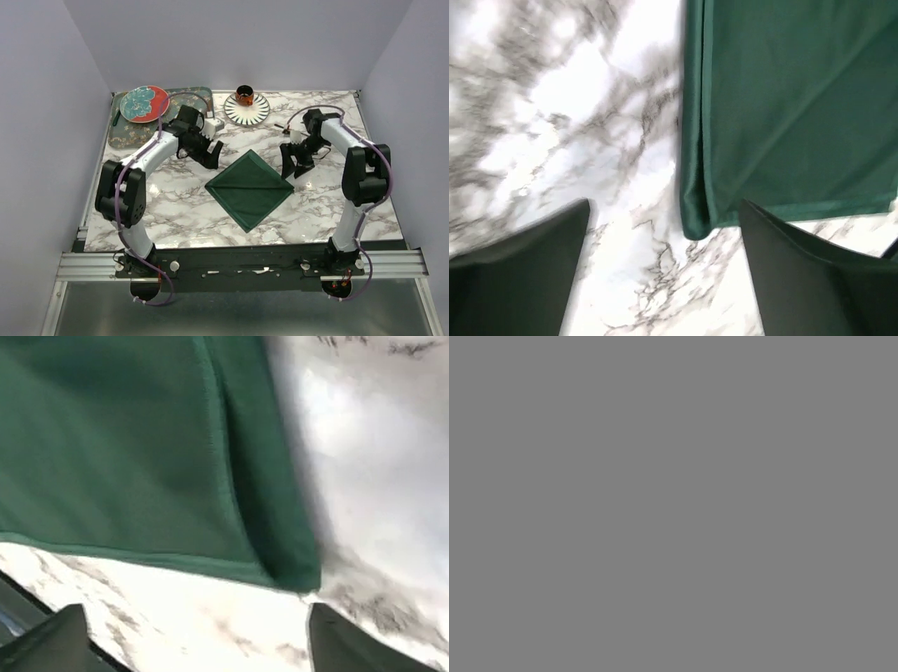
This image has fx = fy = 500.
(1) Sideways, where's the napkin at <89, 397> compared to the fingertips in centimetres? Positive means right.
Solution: -4.6
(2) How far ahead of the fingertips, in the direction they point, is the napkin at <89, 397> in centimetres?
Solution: 9.9
